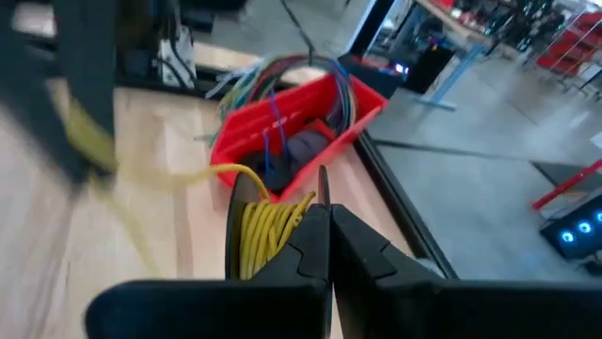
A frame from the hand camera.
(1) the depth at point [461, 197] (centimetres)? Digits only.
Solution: 219.2
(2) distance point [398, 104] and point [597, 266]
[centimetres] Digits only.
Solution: 193.0
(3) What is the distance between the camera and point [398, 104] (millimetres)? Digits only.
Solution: 2916
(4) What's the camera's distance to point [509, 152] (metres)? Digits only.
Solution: 3.105
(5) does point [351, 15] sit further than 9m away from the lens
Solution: No
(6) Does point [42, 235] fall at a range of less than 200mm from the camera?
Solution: No
